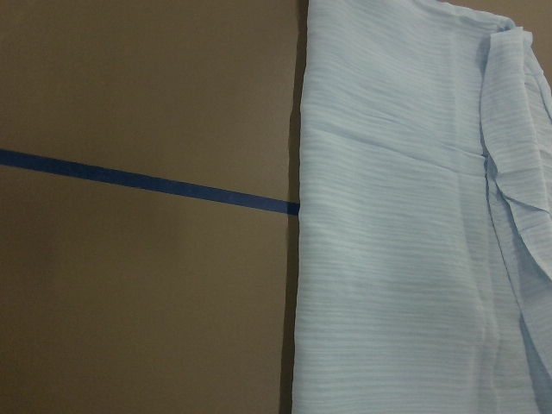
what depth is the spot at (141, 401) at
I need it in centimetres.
25.2 cm, roughly.
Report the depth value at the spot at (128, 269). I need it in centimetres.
26.3 cm, roughly.
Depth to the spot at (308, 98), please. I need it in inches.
It's roughly 12.8 in from the lens.
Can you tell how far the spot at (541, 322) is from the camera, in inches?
The camera is 14.7 in from the spot at (541, 322).
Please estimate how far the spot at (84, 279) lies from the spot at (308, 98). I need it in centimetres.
21.2 cm or so.
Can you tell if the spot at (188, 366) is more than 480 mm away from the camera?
no
